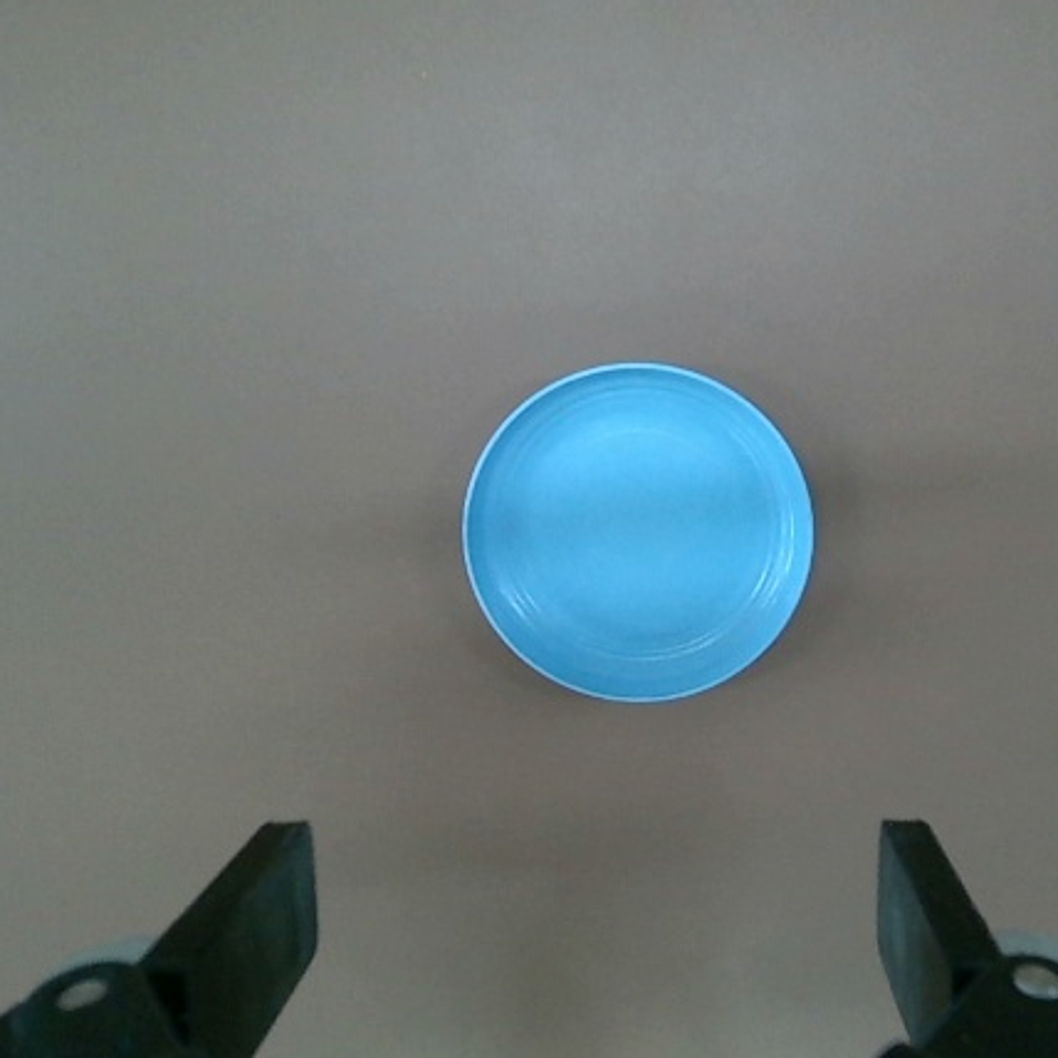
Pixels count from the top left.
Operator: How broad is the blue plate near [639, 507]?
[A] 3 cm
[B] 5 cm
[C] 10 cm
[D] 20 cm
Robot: D
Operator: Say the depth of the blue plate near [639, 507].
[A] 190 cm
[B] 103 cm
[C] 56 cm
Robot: C
